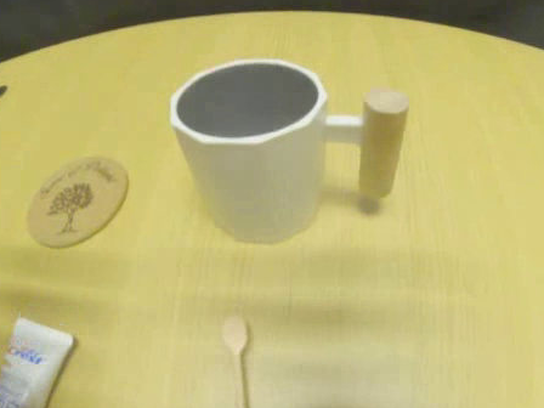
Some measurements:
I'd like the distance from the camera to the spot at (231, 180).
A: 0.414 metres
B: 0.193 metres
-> B: 0.193 metres
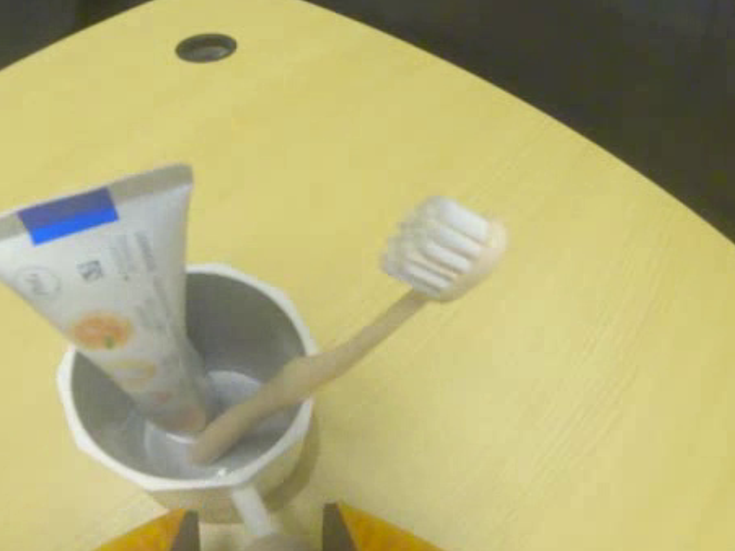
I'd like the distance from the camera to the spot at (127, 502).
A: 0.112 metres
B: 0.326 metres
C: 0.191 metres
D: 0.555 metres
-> C: 0.191 metres
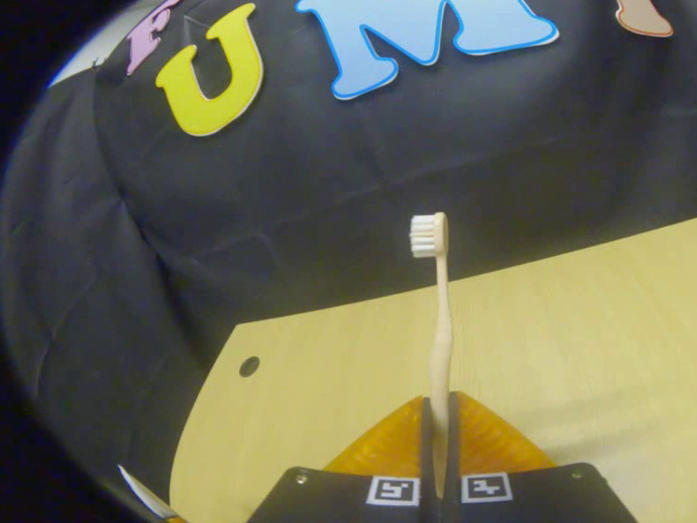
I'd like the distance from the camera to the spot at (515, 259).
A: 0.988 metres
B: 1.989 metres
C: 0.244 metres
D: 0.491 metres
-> D: 0.491 metres
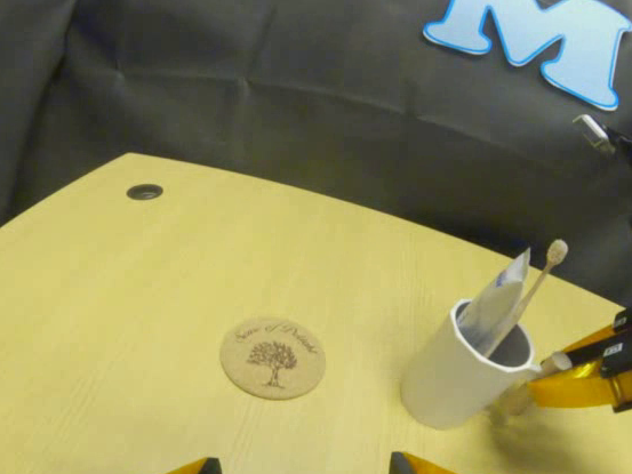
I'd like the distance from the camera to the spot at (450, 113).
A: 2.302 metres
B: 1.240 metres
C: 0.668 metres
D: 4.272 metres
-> C: 0.668 metres
